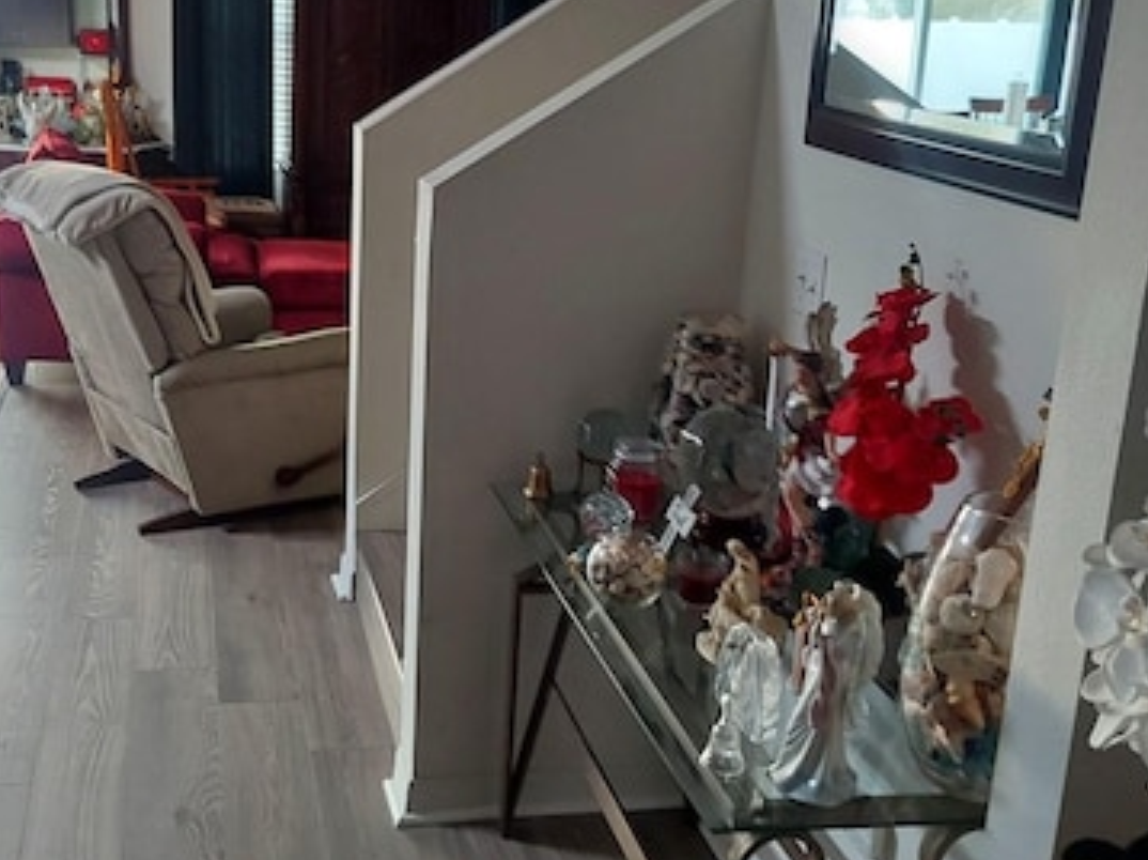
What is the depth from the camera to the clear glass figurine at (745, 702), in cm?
158.9
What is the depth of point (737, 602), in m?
1.758
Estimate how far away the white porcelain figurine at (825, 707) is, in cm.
151.3
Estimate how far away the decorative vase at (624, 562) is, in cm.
201.4
